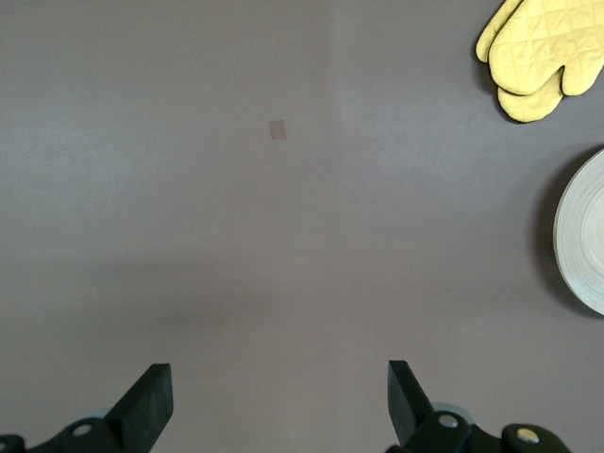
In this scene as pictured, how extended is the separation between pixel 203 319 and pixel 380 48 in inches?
20.33

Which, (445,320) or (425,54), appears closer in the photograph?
(425,54)

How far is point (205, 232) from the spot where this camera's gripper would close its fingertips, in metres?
0.45

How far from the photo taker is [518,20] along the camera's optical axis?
0.53m

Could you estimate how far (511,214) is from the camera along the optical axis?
595 mm

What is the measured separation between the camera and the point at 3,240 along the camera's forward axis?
0.58m

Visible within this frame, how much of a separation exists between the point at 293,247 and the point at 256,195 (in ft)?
0.33

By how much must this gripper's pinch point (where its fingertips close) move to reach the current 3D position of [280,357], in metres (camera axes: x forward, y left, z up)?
(0.449, 0.030, -0.150)

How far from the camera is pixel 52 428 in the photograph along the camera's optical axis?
24.39 inches

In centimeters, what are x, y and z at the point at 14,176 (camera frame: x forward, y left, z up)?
(57.2, 45.8, 8.5)

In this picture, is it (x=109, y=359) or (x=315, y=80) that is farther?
(x=109, y=359)

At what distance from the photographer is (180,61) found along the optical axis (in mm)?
558

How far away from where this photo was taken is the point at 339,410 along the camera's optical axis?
0.63 m

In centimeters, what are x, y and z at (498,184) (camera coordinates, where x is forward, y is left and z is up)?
(58.9, -31.4, 7.5)

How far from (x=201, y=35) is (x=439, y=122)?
1.287ft

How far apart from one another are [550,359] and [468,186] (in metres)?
0.34

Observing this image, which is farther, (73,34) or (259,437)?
(259,437)

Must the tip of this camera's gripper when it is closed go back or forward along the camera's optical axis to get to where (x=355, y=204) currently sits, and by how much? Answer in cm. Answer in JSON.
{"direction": "forward", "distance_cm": 42.4}

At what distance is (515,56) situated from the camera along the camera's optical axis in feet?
1.75

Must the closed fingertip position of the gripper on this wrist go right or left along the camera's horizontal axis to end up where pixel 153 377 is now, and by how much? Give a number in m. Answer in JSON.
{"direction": "left", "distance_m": 0.046}

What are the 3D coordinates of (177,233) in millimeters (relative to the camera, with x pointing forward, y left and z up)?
(587, 204, -5)

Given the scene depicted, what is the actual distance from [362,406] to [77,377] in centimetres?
48.6

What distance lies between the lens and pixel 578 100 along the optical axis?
0.58m

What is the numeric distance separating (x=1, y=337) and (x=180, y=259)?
0.33 m

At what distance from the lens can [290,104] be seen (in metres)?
0.57
